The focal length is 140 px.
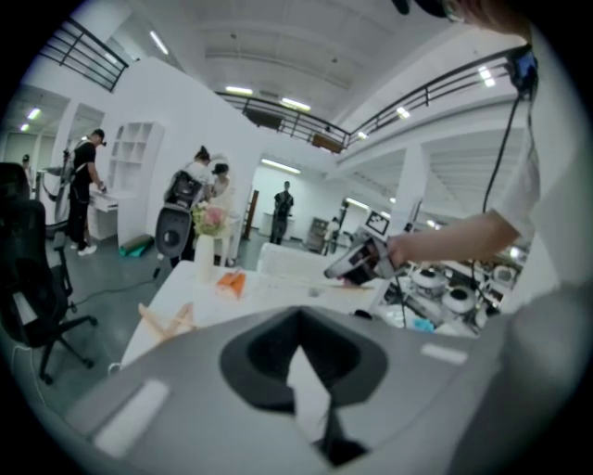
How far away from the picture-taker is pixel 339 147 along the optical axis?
343.9 centimetres

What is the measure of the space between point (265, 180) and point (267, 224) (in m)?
1.377

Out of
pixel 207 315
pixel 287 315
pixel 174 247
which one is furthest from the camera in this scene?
pixel 174 247

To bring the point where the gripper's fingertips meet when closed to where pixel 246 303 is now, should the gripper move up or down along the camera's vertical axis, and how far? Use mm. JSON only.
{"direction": "down", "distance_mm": 196}

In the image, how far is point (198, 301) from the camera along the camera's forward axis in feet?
1.327

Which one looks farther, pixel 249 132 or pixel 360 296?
pixel 249 132

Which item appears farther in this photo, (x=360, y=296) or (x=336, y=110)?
(x=336, y=110)

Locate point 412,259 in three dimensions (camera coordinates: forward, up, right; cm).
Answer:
(28.7, -5.3, 28.4)

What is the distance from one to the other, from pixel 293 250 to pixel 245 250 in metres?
2.430

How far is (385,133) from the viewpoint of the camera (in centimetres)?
161.7

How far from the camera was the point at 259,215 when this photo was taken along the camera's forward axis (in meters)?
4.342

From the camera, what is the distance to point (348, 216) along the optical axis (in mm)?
4992

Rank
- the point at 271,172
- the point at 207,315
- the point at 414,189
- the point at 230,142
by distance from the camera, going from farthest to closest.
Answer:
the point at 271,172
the point at 230,142
the point at 414,189
the point at 207,315

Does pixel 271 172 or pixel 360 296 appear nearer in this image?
pixel 360 296

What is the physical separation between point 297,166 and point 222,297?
4528mm

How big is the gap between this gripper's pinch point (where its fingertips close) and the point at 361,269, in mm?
242

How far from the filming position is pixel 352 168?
2835mm

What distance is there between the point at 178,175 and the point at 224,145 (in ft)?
3.333

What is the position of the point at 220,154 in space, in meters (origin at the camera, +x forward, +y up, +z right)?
(1.667, 1.193, -1.097)

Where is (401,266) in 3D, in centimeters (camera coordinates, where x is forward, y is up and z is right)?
(27.7, -6.6, 24.0)

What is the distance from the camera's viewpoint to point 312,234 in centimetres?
487.6

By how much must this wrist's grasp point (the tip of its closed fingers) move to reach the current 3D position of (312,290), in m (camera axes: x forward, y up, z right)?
(0.259, -0.092, 0.032)

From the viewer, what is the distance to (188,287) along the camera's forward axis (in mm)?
440

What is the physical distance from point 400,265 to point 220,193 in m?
2.129

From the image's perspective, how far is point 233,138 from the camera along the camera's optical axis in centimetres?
167.0

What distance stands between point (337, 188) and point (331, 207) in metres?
0.705

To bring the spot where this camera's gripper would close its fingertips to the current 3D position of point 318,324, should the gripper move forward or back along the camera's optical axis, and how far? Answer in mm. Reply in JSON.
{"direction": "back", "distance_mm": 28}
